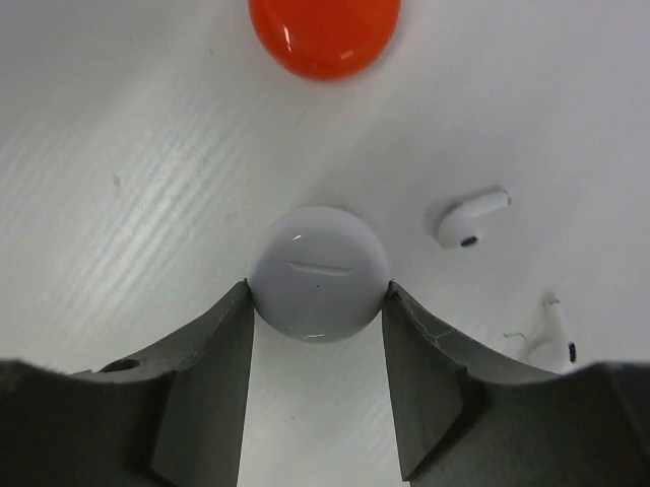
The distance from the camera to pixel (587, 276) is 6.3in.
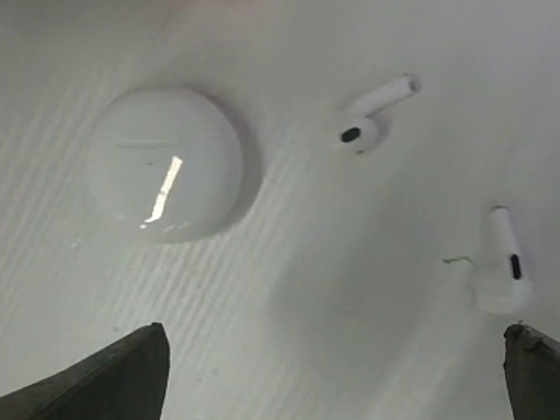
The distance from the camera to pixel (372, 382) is 7.6in.
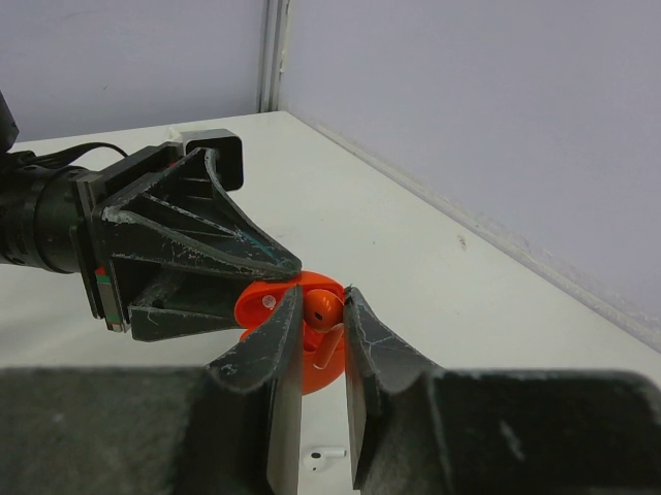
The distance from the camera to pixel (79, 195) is 6.4in.
